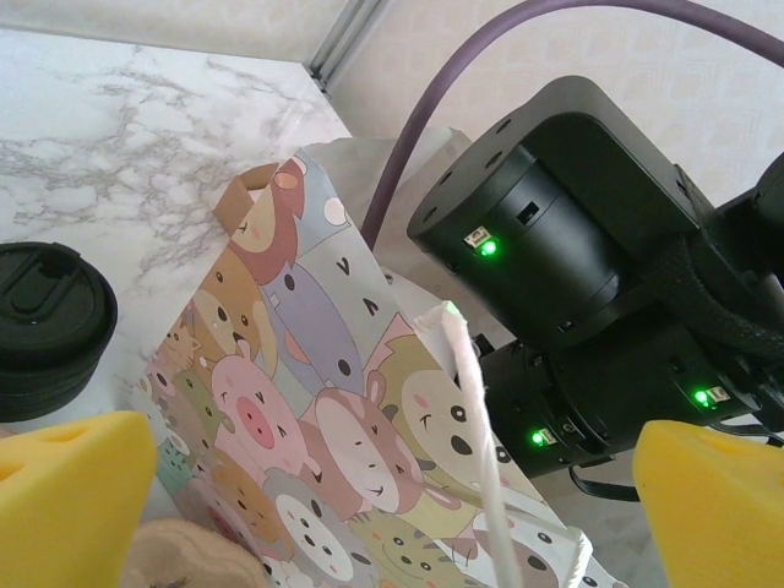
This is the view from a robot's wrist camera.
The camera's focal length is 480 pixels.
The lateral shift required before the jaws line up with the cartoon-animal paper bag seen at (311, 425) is 1.3 in to the left.
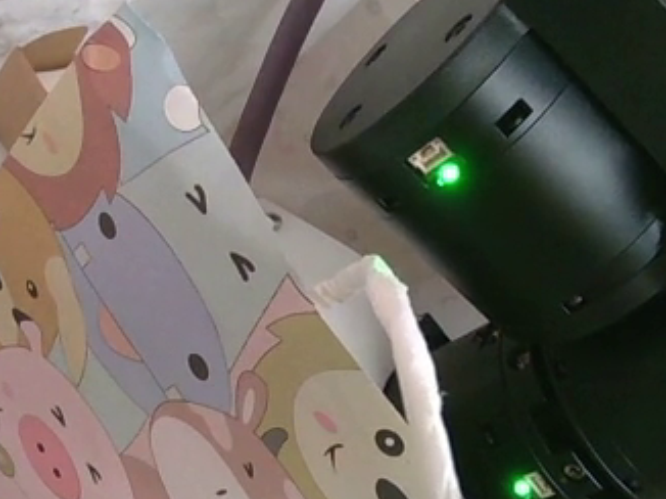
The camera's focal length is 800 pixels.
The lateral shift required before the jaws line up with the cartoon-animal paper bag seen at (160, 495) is 1.2 in to the left.
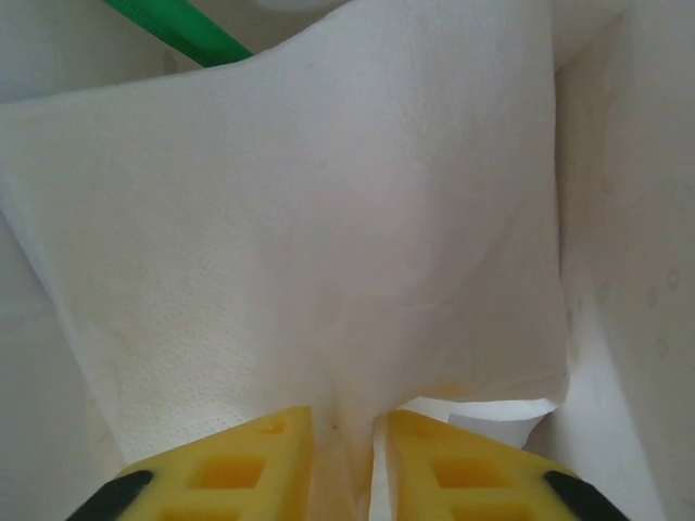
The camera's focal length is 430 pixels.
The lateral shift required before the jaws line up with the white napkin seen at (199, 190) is 1.3 in to the left.
